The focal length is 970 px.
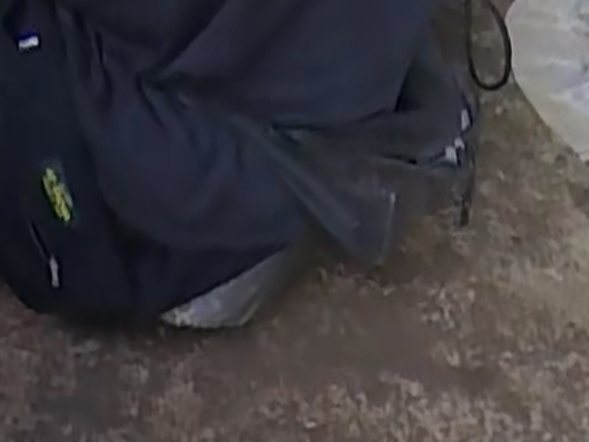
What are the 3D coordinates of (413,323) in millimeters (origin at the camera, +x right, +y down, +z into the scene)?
(98, 84, 790)

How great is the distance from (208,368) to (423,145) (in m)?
0.238

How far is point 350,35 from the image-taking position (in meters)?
0.598

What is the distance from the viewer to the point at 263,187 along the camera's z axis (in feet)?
2.152

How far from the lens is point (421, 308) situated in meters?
0.801

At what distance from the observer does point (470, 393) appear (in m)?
0.734

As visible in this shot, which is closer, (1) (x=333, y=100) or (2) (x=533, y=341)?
(1) (x=333, y=100)

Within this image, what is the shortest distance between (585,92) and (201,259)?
0.565 metres

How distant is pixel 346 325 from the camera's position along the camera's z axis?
31.15 inches

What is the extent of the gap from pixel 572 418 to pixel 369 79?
0.302m

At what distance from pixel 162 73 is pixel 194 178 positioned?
0.071 meters

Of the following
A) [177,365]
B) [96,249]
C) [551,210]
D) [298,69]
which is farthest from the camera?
[551,210]

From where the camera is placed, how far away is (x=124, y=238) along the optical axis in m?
0.657

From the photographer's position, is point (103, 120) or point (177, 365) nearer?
point (103, 120)

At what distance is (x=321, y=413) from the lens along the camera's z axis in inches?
28.07

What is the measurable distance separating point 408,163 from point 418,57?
80 millimetres

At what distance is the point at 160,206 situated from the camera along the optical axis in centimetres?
64.5

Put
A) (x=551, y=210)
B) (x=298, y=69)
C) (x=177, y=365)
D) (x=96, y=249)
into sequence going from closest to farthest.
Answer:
(x=298, y=69) → (x=96, y=249) → (x=177, y=365) → (x=551, y=210)

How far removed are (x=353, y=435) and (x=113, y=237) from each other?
22.3 cm

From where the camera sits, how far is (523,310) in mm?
806

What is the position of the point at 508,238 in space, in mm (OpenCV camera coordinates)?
(196, 16, 876)

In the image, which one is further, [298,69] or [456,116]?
[456,116]

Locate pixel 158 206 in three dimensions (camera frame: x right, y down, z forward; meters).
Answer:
(-0.089, -0.010, 0.644)
